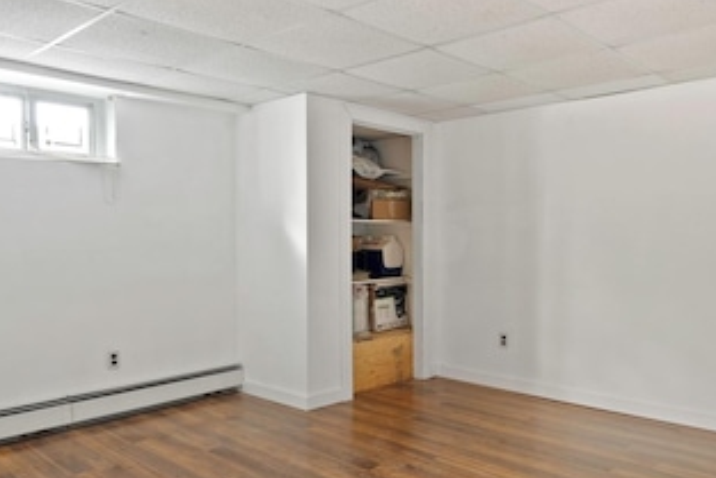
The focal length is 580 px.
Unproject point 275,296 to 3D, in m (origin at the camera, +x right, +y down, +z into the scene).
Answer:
(-0.64, 0.44, 4.56)

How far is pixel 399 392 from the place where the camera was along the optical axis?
4868mm

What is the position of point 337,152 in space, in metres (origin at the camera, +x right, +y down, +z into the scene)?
(-0.16, -0.68, 4.51)

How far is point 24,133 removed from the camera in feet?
12.7

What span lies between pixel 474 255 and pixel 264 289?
1860 mm

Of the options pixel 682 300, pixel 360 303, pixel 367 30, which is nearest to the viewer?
pixel 367 30

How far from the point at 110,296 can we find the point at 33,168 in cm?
101

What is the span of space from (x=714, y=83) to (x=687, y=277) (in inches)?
51.9

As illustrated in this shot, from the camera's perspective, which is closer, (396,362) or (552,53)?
(552,53)

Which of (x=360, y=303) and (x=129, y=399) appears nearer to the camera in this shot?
(x=129, y=399)

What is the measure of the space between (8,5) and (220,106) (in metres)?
2.07

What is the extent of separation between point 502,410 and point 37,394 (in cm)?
320

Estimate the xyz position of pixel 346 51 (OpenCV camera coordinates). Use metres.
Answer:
(-0.06, -1.07, 3.30)

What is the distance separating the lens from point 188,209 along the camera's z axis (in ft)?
15.1

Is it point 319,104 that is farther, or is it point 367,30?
point 319,104

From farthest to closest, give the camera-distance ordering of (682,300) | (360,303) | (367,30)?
1. (360,303)
2. (682,300)
3. (367,30)

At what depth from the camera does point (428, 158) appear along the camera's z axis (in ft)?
17.5

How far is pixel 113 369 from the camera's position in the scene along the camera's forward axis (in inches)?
164

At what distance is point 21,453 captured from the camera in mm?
3491

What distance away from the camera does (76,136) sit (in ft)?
13.5

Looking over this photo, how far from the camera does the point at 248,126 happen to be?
481cm

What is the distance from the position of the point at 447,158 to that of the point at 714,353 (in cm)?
260

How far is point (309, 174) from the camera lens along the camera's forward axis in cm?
436
